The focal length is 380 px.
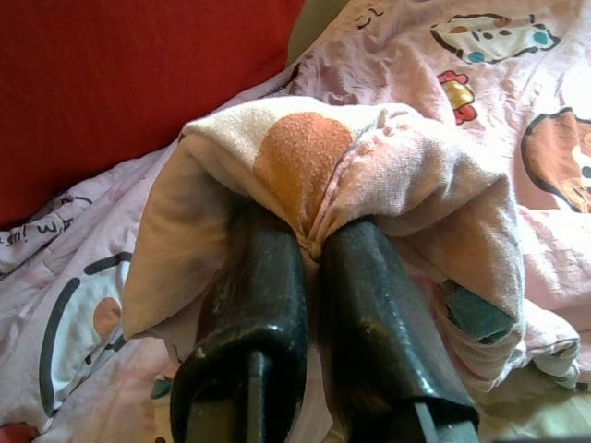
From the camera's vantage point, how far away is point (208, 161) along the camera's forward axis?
84 millimetres

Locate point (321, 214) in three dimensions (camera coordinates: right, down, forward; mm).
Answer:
(6, -1, 71)

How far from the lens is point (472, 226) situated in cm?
9.9

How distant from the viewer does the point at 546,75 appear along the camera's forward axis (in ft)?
1.897

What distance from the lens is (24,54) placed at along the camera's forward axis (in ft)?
0.926

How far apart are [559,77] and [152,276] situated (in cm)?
70.0

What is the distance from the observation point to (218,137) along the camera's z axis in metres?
0.079

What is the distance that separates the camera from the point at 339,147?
0.243 feet

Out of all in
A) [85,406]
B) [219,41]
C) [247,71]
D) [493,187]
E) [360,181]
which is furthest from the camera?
[247,71]

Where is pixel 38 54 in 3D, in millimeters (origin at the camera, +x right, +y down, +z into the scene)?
(-200, -129, 290)

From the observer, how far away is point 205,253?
97 millimetres

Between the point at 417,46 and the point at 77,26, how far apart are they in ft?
1.813

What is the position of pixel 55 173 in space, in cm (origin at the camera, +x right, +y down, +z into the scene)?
(-25.4, -4.9, 39.7)

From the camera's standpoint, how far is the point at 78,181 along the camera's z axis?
432mm

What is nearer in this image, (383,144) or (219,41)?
(383,144)

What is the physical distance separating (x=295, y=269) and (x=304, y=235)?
1.2cm

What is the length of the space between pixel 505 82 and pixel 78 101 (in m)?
0.596

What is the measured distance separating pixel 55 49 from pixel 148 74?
104 millimetres

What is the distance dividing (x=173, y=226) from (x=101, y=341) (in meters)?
0.316

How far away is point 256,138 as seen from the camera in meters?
0.078

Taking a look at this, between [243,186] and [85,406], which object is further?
[85,406]

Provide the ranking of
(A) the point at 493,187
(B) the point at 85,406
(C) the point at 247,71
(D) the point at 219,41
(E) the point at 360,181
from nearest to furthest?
1. (E) the point at 360,181
2. (A) the point at 493,187
3. (B) the point at 85,406
4. (D) the point at 219,41
5. (C) the point at 247,71

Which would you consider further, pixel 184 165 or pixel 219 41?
pixel 219 41
